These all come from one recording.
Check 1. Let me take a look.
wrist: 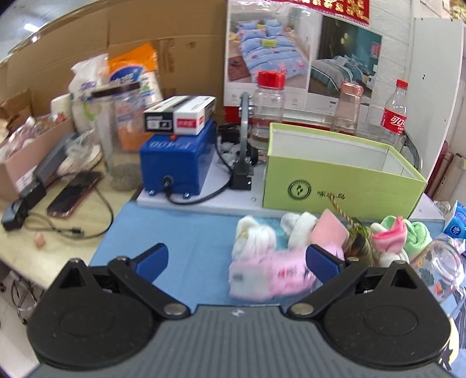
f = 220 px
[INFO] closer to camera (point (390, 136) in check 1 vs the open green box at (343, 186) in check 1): the open green box at (343, 186) in check 1
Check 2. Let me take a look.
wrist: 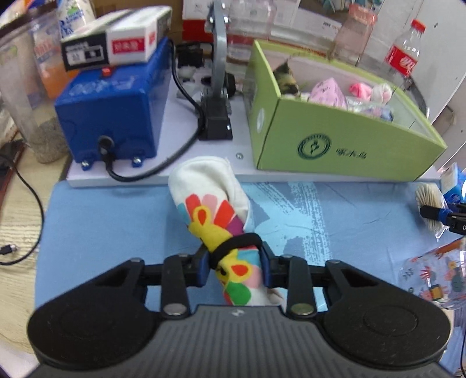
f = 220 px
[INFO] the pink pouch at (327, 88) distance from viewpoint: 9.3 inches
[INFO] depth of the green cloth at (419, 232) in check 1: 9.2 inches
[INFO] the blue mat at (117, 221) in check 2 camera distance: 7.0 inches
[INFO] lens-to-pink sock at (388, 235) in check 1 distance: 7.7 inches
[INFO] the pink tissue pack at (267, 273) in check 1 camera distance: 5.9 inches
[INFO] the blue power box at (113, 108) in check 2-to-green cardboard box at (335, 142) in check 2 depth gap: 1.8 inches
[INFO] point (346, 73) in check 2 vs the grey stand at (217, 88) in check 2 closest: the grey stand at (217, 88) in check 2
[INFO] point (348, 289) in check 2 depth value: 2.6 inches
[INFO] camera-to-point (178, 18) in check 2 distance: 11.0 inches
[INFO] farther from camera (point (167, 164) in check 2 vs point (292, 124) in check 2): point (167, 164) in check 2
